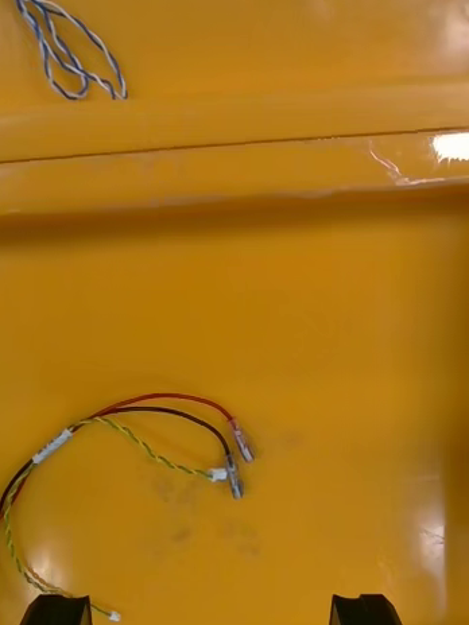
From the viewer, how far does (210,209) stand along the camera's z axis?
0.230 m

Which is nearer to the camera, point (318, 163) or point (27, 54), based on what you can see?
point (318, 163)

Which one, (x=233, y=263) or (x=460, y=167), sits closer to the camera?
(x=460, y=167)

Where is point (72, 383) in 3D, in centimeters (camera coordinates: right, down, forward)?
(-7.5, 3.3, 24.0)

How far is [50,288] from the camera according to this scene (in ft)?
0.760

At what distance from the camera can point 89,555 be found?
25.9 cm

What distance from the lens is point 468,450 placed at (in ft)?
0.854

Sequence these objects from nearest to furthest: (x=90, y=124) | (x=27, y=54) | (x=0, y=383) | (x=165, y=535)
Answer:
(x=90, y=124) → (x=27, y=54) → (x=0, y=383) → (x=165, y=535)

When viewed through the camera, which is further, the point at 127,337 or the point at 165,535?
the point at 165,535

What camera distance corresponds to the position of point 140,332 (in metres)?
0.238

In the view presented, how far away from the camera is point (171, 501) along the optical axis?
255mm

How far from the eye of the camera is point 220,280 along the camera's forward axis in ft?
0.774

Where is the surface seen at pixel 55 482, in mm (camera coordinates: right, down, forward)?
(-87, 83, 250)

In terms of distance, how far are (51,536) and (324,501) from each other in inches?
5.42

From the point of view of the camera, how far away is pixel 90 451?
0.248 m

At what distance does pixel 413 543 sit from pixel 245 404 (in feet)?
0.385

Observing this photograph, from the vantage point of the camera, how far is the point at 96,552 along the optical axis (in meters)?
0.259

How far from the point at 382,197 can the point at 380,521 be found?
15.9 centimetres

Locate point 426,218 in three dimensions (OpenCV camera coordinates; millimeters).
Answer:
(83, -40, 237)

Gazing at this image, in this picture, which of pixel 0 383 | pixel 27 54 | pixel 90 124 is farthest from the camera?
pixel 0 383

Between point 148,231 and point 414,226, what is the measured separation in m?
0.115

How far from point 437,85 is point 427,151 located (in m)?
0.019
